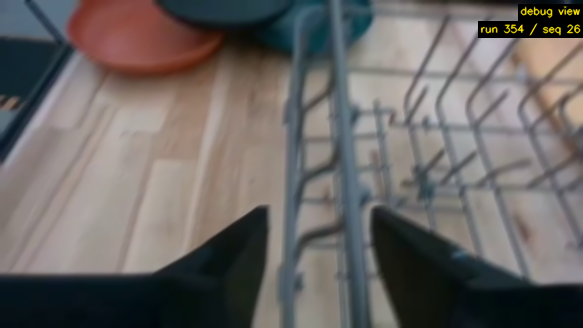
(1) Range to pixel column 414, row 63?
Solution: Maybe 40 centimeters.
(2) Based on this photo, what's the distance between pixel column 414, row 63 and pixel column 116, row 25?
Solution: Looks like 41 centimeters.
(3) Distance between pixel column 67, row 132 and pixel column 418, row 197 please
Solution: The distance is about 37 centimeters.
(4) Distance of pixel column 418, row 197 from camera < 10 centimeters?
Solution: No.
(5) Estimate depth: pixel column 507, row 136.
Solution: Close to 34 centimeters.
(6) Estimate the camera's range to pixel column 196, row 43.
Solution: The camera is 38 centimeters from pixel column 196, row 43.
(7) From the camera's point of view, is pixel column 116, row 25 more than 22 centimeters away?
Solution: Yes.
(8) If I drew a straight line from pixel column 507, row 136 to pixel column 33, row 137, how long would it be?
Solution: It comes to 52 centimeters.
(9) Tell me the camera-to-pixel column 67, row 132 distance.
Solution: Pixel column 67, row 132 sits about 31 centimeters away.
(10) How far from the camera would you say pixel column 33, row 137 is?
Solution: Around 30 centimeters.
